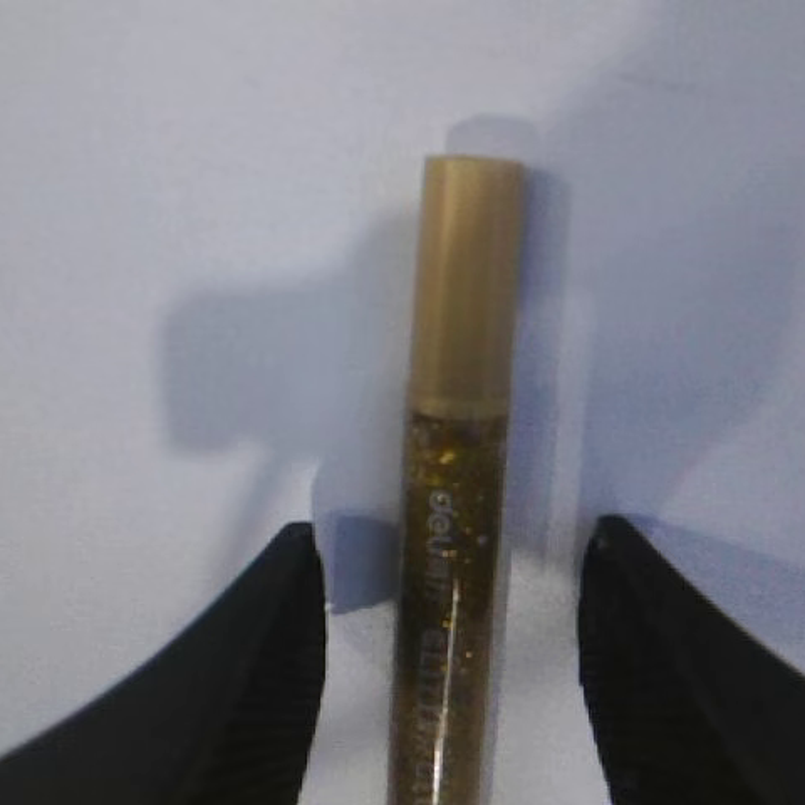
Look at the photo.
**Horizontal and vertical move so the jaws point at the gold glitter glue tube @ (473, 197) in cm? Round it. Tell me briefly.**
Slide 0 cm right and 5 cm up.

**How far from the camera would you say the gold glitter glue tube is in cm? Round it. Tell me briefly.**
Approximately 10 cm.

